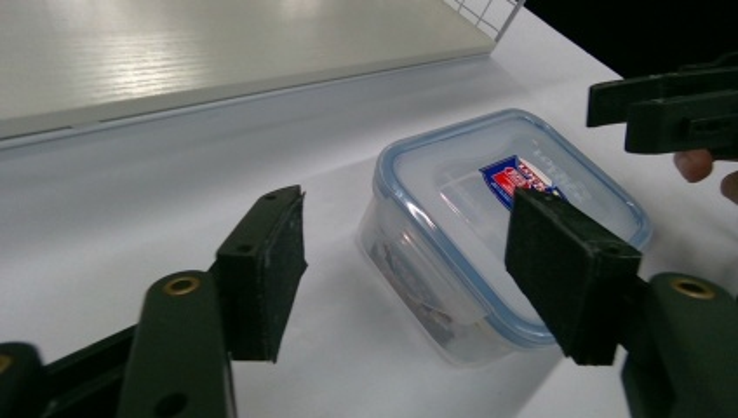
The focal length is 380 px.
### From where this photo was taken, how far away is the box located at (488,244)?
That's 0.135m.

### Report the depth value at the spot at pixel (54,288).
The spot at pixel (54,288) sits about 0.132m away.

### Checking: how far is the spot at pixel (162,298) from the box located at (488,244)?
Around 0.104m.

### Which one is less deep in the scene, the spot at pixel (162,298) or the spot at pixel (345,173)?
Looks like the spot at pixel (162,298).

